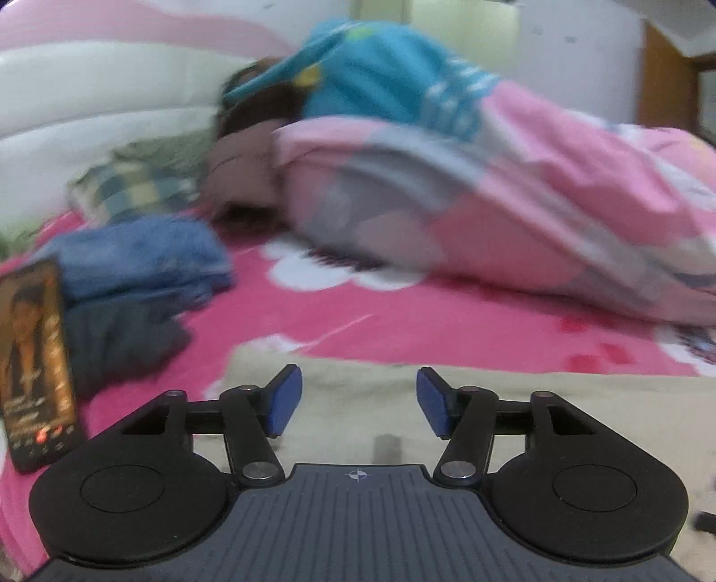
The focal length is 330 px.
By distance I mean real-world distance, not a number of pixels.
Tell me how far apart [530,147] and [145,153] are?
0.710 m

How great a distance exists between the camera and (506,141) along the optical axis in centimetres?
34.1

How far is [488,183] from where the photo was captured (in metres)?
0.351

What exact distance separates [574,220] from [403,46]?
336 millimetres

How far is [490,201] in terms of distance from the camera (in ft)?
1.152

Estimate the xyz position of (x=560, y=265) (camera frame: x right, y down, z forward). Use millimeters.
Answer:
(246, -35, 360)

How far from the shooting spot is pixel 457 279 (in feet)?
1.448

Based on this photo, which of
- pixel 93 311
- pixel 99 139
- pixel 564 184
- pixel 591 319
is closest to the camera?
pixel 93 311

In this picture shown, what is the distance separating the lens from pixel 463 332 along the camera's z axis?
0.335 m

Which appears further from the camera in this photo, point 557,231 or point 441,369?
point 557,231

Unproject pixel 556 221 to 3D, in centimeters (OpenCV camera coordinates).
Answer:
(22.9, -8.5, 33.9)

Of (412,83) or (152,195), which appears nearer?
(412,83)

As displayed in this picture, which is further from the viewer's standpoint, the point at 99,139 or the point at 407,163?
the point at 99,139

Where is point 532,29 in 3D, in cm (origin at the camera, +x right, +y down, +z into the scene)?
(127.1, -194.5, 164.1)

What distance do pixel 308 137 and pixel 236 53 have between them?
847 millimetres

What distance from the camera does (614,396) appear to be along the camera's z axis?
0.750 feet

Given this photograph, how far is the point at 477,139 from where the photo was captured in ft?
1.173

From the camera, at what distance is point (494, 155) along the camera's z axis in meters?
0.351

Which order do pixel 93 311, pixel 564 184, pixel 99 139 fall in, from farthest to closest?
pixel 99 139, pixel 564 184, pixel 93 311

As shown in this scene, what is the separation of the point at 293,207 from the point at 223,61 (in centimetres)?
80.6

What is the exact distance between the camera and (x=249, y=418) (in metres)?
0.082

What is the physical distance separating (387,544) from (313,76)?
59.5 cm

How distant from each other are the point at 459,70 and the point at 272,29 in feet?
3.764
